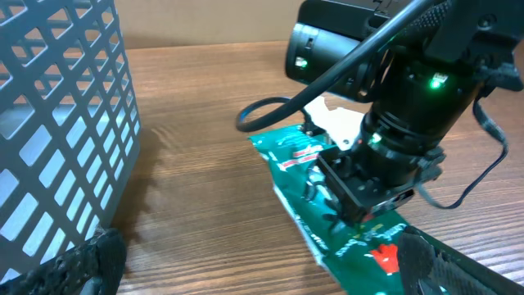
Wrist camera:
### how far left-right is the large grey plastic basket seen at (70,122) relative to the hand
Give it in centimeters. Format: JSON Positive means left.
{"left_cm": 14.1}

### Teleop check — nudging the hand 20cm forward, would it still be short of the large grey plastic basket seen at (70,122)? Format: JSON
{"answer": false}

